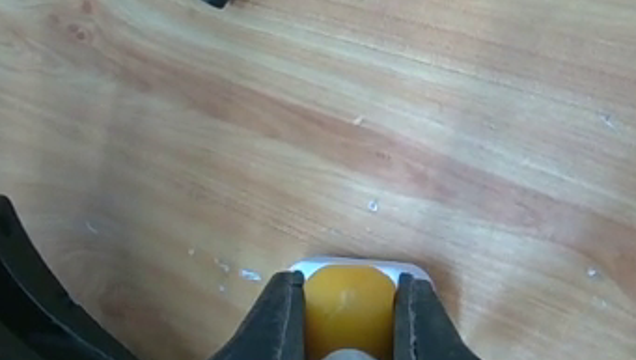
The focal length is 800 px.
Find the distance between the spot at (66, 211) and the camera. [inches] It's 12.8in away.
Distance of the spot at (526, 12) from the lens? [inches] 8.7in from the camera.
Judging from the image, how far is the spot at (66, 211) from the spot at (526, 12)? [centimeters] Roughly 19.8cm in a straight line.
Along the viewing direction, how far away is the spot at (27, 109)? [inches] I'd say 13.2in.
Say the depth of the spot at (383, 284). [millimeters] 132mm.
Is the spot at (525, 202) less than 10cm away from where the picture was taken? No
